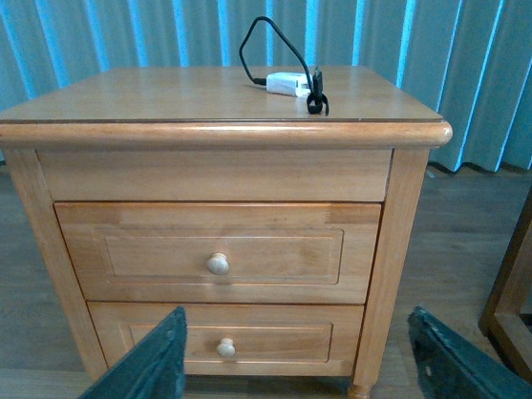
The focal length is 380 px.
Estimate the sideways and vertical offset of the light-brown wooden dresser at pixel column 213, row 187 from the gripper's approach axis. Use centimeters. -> left: 6.1 centimeters / down: 10.0 centimeters
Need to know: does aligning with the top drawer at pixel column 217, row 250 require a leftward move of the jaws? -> yes
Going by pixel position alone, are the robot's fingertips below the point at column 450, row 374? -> no
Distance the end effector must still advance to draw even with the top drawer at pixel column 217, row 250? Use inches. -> ~12.3 inches
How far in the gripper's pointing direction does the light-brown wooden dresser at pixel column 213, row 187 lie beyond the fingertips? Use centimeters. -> ~31.4 centimeters
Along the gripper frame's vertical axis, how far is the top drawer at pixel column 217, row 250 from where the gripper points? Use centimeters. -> down: 18.3 centimeters
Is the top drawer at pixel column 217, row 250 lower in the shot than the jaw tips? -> no
